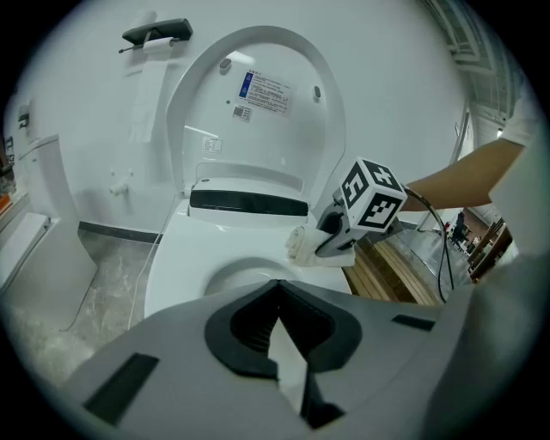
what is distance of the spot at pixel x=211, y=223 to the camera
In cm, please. 26.5
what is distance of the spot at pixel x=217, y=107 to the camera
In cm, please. 24.2
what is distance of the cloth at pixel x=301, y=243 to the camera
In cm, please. 24.0
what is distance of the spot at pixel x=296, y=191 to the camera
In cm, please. 39.9
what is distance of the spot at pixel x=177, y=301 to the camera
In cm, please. 14.5
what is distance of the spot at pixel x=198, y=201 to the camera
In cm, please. 25.8
